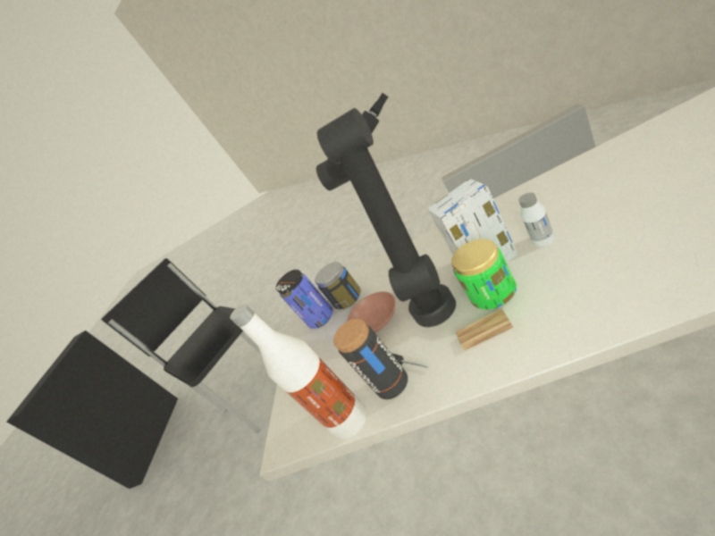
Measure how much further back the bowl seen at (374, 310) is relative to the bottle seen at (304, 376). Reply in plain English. About 299 mm.
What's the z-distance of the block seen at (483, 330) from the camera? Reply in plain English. The depth is 691 mm.
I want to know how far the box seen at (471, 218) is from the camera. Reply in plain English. It's about 742 mm away.
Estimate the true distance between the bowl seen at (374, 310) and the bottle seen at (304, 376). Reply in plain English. Close to 330 mm.
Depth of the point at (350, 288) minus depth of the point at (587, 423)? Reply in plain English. That's about -287 mm.
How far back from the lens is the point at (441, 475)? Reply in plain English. Somewhere near 1390 mm.
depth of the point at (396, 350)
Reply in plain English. It's about 795 mm away.
